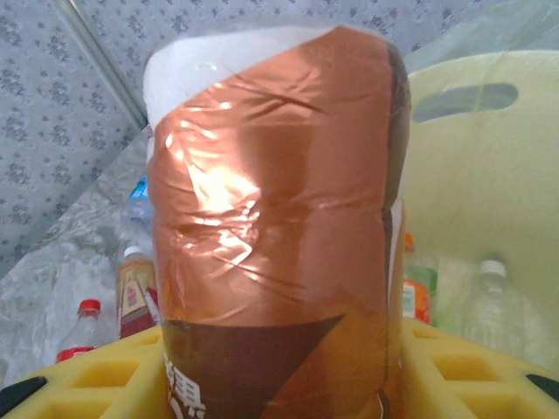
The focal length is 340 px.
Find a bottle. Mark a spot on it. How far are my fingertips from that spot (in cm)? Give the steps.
Where the fingertips would meet: at (284, 338), depth ≈ 9.3 cm
Bottle: at (271, 219), depth ≈ 5.5 cm
Ahead = object depth - fingertip depth = 5.5 - 9.3 = -3.8 cm
Right of the fingertips ≈ -0.3 cm
Down from the fingertips ≈ -3.4 cm
Distance = √(ahead² + right² + down²) = √((-3.8)² + (-0.3)² + (-3.4)²) = 5.1 cm
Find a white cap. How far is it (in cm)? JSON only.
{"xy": [493, 268], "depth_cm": 43.3}
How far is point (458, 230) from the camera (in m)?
0.427
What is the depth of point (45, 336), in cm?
54.7
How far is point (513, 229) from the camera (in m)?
0.384
